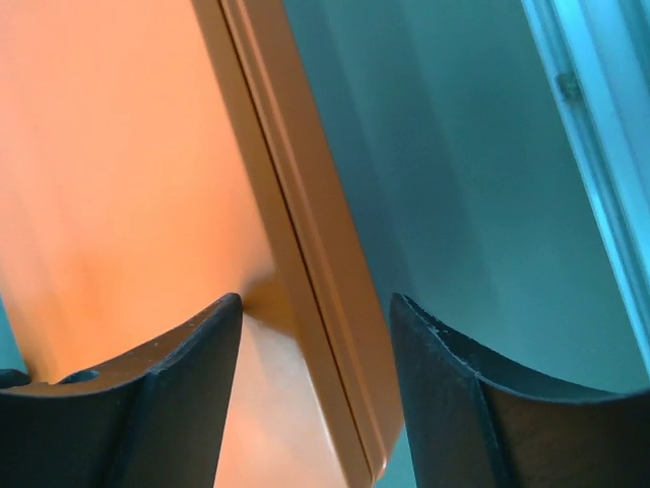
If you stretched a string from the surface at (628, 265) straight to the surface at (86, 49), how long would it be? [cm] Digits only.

25.0

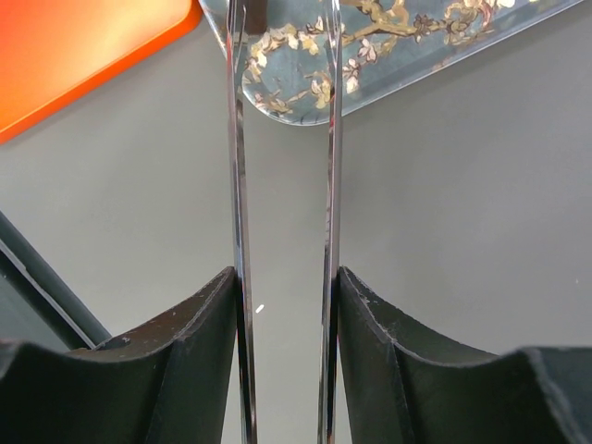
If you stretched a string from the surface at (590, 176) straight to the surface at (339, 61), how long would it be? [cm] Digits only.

16.0

